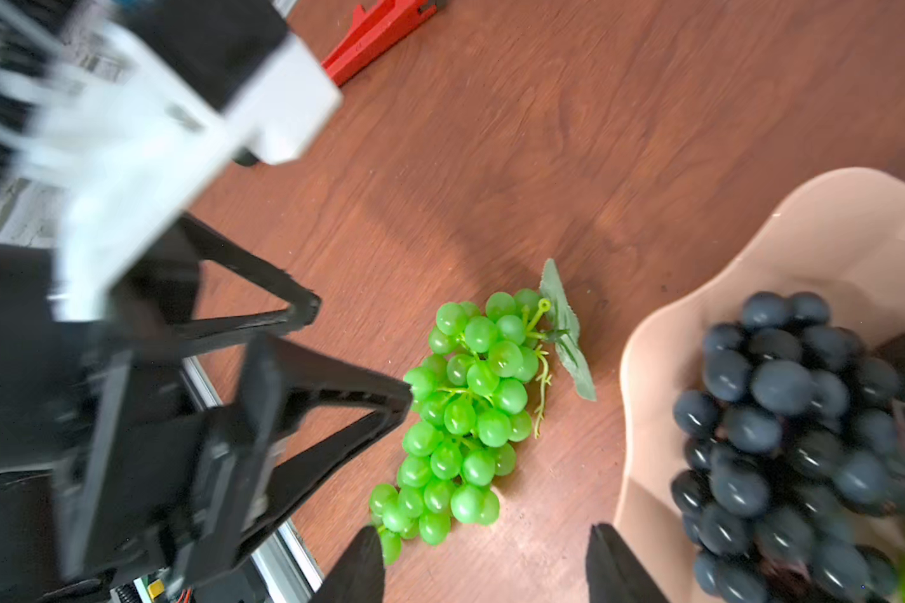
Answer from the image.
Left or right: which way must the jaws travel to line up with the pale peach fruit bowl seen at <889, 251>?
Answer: I'd say right.
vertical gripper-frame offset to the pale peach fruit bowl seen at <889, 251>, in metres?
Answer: Move 0.028 m up.
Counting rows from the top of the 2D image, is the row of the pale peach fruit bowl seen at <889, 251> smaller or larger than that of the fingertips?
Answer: The row number is smaller for the pale peach fruit bowl seen at <889, 251>.
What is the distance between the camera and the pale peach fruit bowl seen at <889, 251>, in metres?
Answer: I'd estimate 0.180 m.
